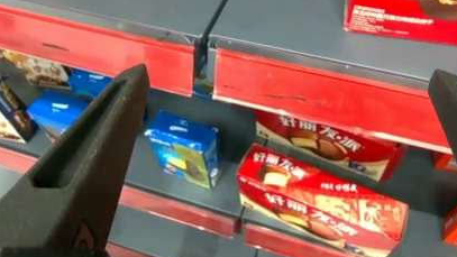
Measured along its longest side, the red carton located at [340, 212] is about 238 millimeters.
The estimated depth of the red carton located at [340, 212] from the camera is 501 millimeters.
